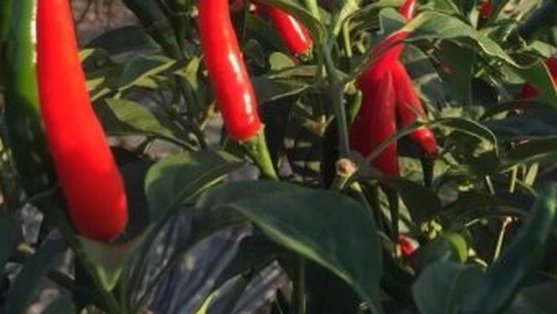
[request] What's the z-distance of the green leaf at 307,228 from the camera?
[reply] 52.5cm
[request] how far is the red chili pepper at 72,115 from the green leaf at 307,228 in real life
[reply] 9.5cm
